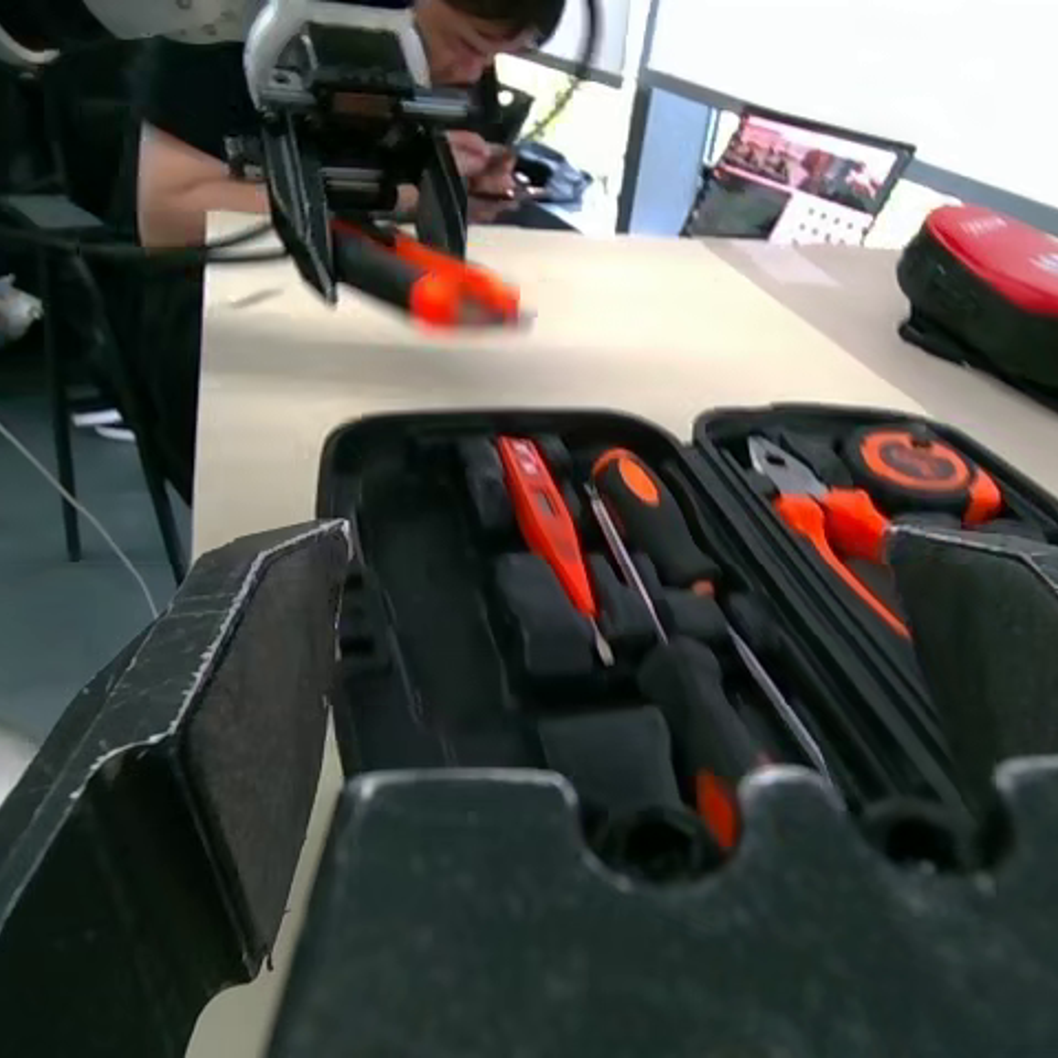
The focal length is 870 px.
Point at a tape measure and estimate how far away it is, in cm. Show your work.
Location: (909, 468)
Opposite edges: (848, 463), (992, 480)
Span in the image = sqrt((992 - 848)^2 + (480 - 463)^2) = 145 px
Real span ≈ 6.2 cm
Depth = focal length * real span / span in the image = 870 * 6.2 / 145 = 37.2 cm
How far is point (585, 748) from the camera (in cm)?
22.4
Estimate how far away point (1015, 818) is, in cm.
5.0
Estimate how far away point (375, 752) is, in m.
0.220
